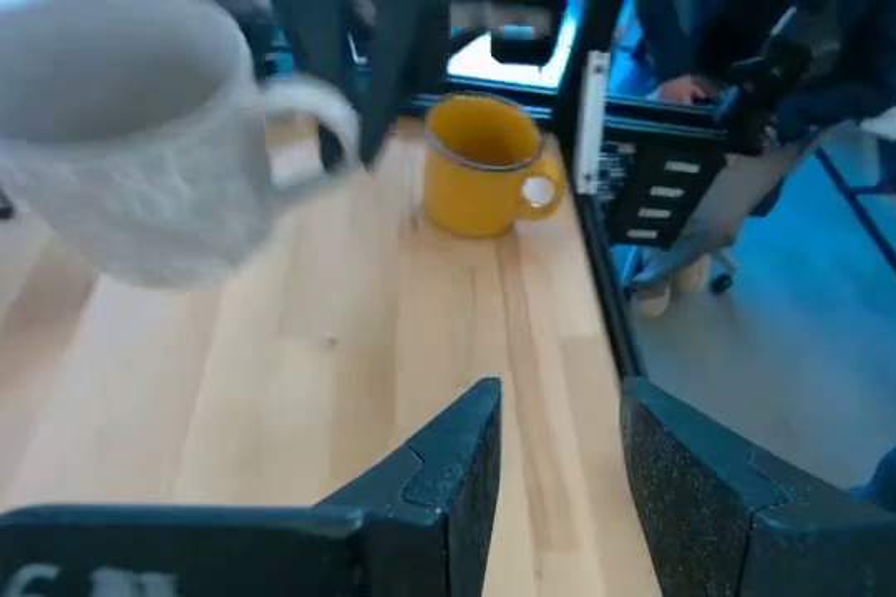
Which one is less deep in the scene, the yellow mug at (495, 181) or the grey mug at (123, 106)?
the grey mug

